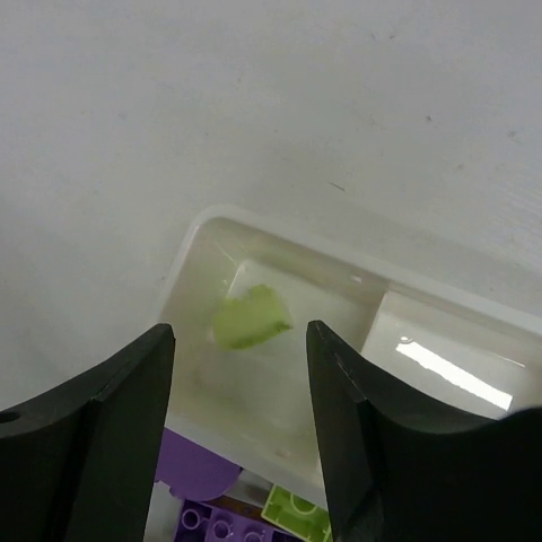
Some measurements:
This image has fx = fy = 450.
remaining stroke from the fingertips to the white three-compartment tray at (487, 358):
2.9 cm
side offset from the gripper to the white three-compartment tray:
12.2 cm to the right
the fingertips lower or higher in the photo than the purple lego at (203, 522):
higher
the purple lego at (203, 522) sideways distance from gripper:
2.0 cm to the left
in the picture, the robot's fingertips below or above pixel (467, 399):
above
